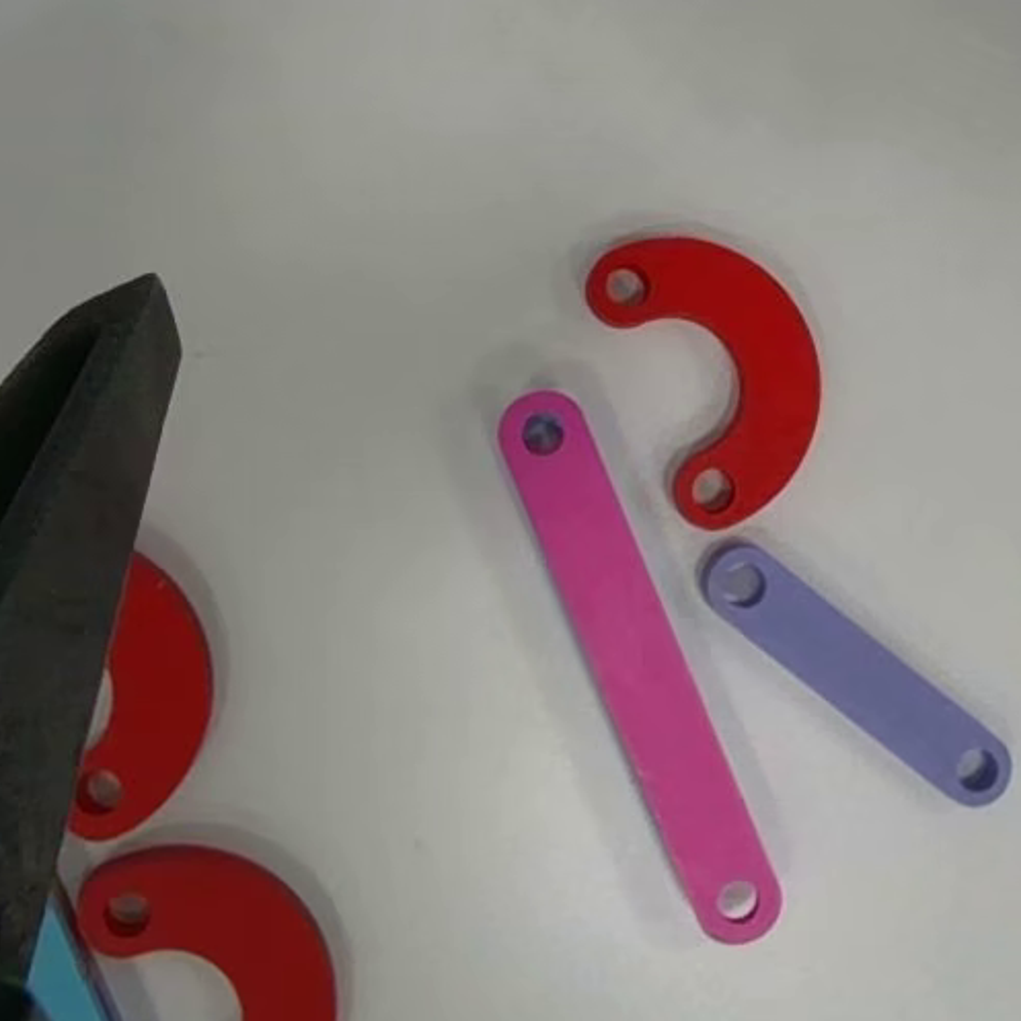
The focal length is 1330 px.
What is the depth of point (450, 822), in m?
0.299
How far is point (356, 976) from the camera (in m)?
0.295
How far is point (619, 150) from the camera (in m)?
0.311
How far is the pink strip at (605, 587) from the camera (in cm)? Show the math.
Actual size ≈ 13.2 cm
Opposite edges: (525, 395), (752, 939)
Apparent size = √((752 − 525)² + (939 − 395)²) = 589 px
Distance from the camera = focal length × actual size ÷ apparent size = 1330 × 13.2 ÷ 589 = 29.8 cm
